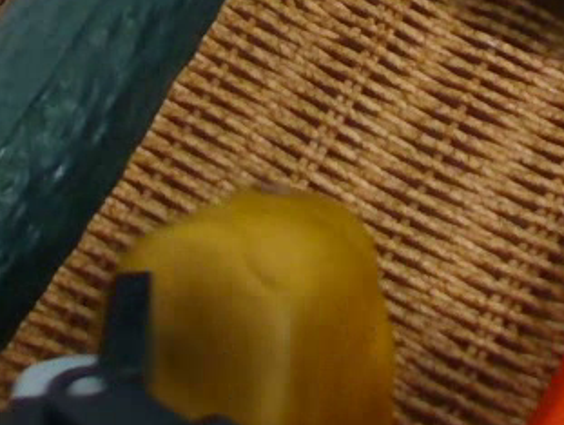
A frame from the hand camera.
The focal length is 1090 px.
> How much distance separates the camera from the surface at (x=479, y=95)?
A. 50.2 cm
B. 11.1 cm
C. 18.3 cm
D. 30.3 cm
D
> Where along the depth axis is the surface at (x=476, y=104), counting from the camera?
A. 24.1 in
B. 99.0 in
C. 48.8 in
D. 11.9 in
D
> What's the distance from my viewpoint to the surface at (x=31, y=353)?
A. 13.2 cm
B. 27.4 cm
B
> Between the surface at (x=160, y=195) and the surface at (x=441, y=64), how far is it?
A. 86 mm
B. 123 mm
A
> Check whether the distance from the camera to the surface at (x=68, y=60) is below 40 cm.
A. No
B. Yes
B
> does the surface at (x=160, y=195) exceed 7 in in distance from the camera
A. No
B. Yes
B
